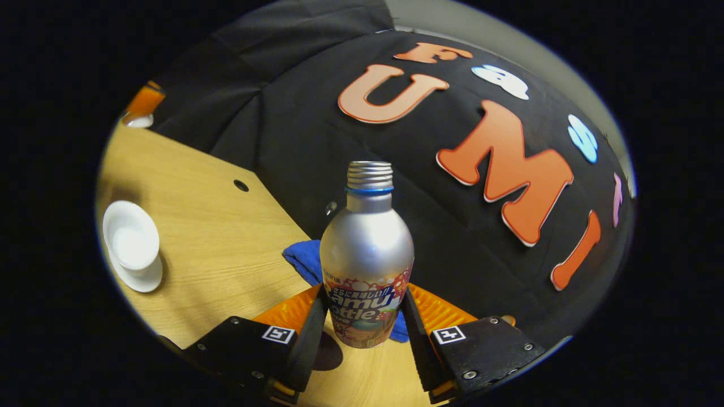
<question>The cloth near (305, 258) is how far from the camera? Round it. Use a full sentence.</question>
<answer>The range from the camera to the cloth near (305, 258) is 30 cm.</answer>
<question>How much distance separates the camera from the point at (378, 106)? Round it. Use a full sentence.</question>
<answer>The picture puts the point at (378, 106) at a depth of 44 cm.</answer>
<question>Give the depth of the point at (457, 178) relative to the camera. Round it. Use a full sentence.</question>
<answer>The point at (457, 178) is at a depth of 38 cm.</answer>
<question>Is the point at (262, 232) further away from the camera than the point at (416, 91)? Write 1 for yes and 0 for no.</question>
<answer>0</answer>
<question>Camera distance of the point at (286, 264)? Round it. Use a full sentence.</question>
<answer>The camera is separated from the point at (286, 264) by 29 cm.</answer>
